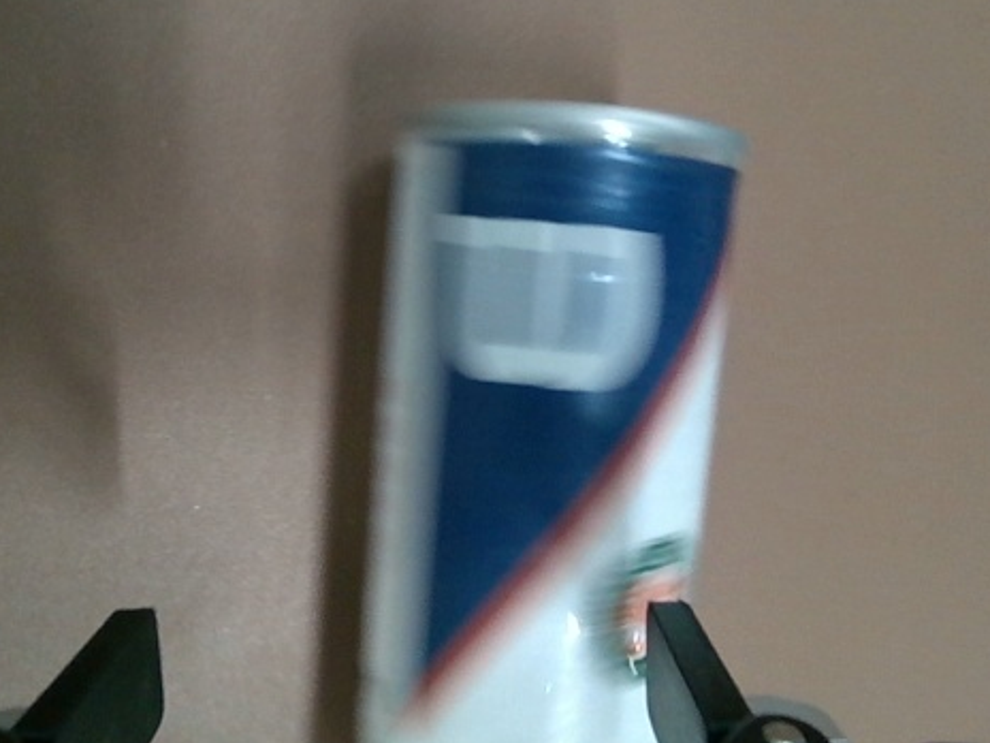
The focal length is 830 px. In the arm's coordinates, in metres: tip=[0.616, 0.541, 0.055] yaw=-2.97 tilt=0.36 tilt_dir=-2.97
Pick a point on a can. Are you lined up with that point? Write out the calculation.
Can: pixel (562, 231)
Going straight down, the gripper lands at: (371, 572)
Gap right in the picture ≈ 0.033 m
Gap up in the picture ≈ 0.077 m
Picture right, in the arm's axes = (cos(yaw), sin(yaw)) = (cos(-2.97), sin(-2.97)) = (-0.985, -0.171)
Picture up, in the arm's axes = (-sin(yaw), cos(yaw)) = (0.171, -0.985)
Move = gap right * picture right + gap up * picture up = 0.033 * (-0.985, -0.171) + 0.077 * (0.171, -0.985) = (-0.019, -0.081) m
Target = tip + move = (0.616, 0.541) + (-0.019, -0.081) = (0.597, 0.460) m
Distance to move = sqrt((-0.019)^2 + (-0.081)^2) = 0.083 m
Lined up (within 0.02 m)? 0.083 >= 0.02, so no
